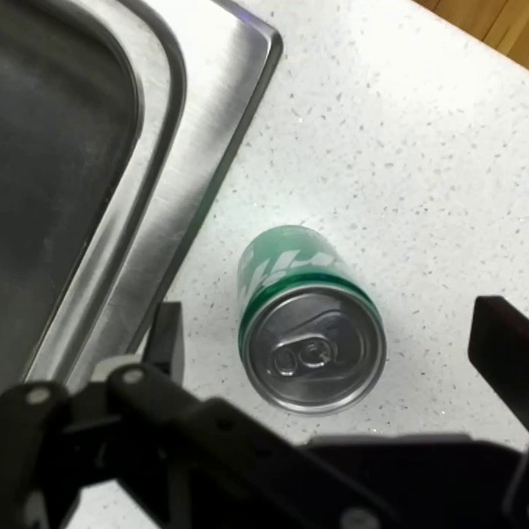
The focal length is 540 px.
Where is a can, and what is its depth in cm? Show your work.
Location: (311, 331)
Edge pixels: (241, 320), (380, 319)
Span in the image = sqrt((380 - 241)^2 + (320 - 319)^2) = 139 px
Physical span: about 5.5 cm
Depth = focal length * physical span / span in the image = 540 * 5.5 / 139 = 21.4 cm
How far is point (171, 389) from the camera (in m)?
0.111
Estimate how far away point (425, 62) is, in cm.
28.6
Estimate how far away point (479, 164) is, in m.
0.301
